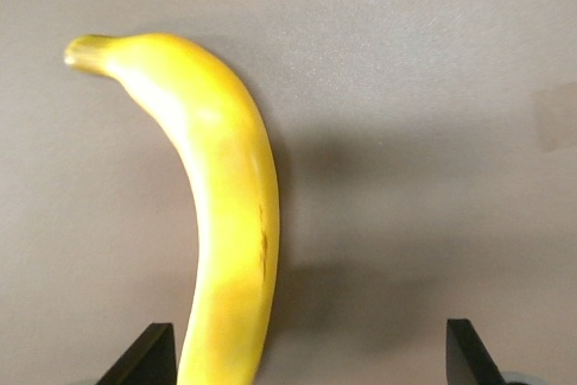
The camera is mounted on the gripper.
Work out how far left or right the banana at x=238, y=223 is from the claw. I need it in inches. left: 1.3 inches
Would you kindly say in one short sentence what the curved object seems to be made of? It has a smooth, shiny look that suggests moulded plastic, though it could be real fruit.
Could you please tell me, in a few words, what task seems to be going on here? Probably picking up a banana
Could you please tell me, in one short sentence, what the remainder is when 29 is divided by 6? The remainder is 5.
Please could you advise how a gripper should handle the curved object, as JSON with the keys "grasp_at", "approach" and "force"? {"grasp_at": "across the middle of the body", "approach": "from above, with one finger on each side", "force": "gentle"}
